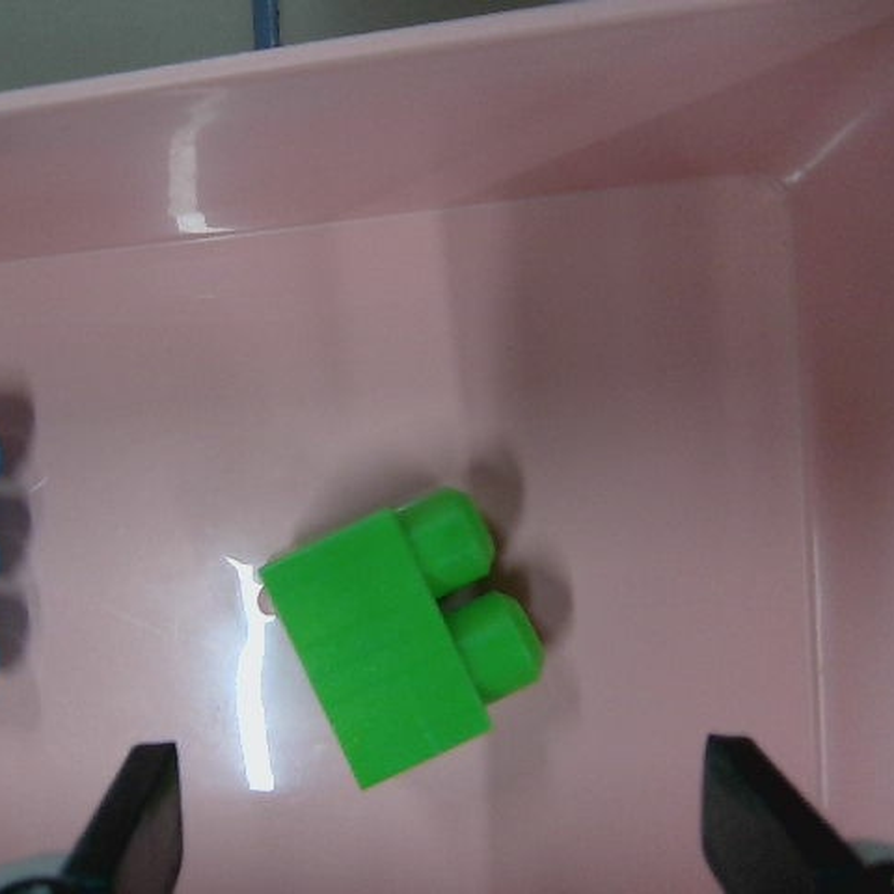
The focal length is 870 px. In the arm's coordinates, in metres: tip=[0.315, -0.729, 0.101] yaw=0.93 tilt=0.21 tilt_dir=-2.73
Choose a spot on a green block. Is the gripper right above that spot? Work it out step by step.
Green block: pixel (399, 632)
Where the gripper would land: (465, 666)
Offset right in the image ≈ -0.017 m
Offset up in the image ≈ 0.008 m
Image right, in the arm's axes = (cos(yaw), sin(yaw)) = (cos(0.93), sin(0.93)) = (0.598, 0.802)
Image up, in the arm's axes = (-sin(yaw), cos(yaw)) = (-0.802, 0.598)
Move = offset right × image right + offset up × image up = -0.017 × (0.598, 0.802) + 0.008 × (-0.802, 0.598) = (-0.017, -0.009) m
Target = tip + move = (0.315, -0.729) + (-0.017, -0.009) = (0.298, -0.738) m
Distance to move = √((-0.017)² + (-0.009)²) = 0.019 m
Lined up (within 0.02 m)? 0.019 < 0.02, so yes
